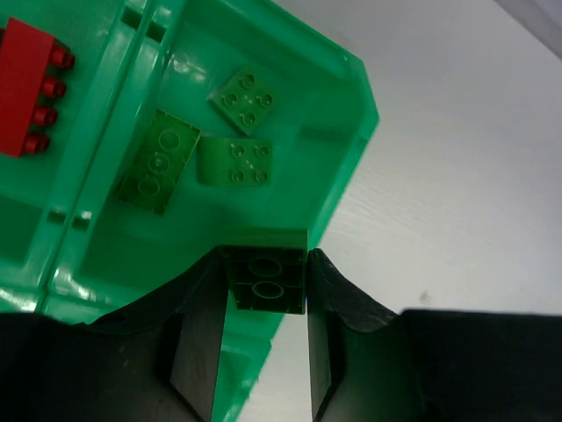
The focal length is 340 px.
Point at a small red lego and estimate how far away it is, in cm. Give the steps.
Position in the image: (33, 57)
Endpoints: (37, 29), (37, 151)
Span in the image = 151 - 29 = 122 px
True span ≈ 5.9 cm
Distance = focal length × true span / span in the image = 340 × 5.9 / 122 = 16.4 cm
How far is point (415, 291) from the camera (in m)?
0.338
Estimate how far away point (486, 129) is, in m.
0.313
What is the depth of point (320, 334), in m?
0.085
